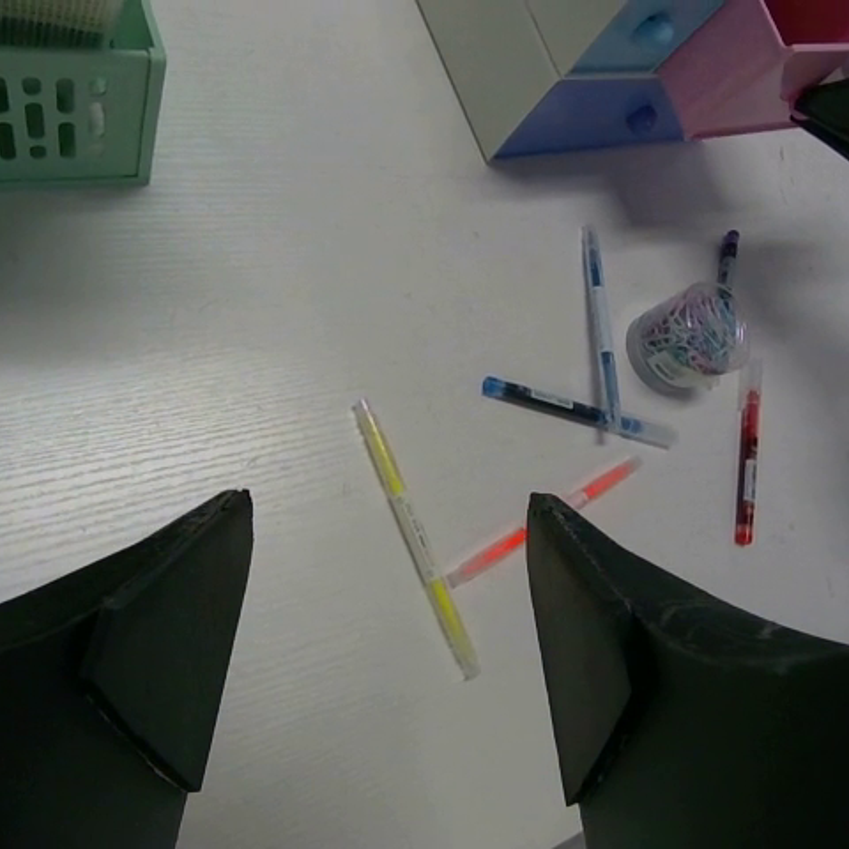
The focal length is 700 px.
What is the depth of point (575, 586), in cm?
10.3
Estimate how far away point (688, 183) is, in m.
0.539
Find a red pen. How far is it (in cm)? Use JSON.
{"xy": [745, 485], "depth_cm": 47.0}
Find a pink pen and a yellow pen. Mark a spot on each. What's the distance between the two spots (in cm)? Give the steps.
Pink pen: at (478, 565), depth ≈ 37.6 cm
Yellow pen: at (386, 469), depth ≈ 36.4 cm
Offset across the image ≈ 7.2 cm
Depth offset = 37.6 - 36.4 = 1.2 cm
Straight-line distance = sqrt(offset across the image^2 + depth offset^2) = sqrt(7.2^2 + 1.2^2) = 7.3 cm
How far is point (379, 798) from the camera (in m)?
0.323
